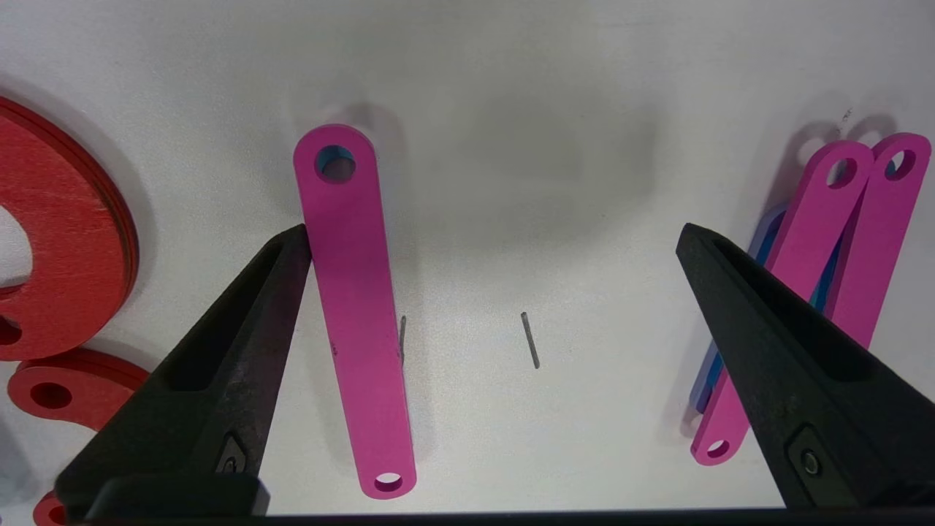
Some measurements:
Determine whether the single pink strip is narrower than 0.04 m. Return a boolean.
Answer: true
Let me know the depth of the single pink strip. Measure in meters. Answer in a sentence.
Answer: The single pink strip lies at roughly 0.133 m from the camera.
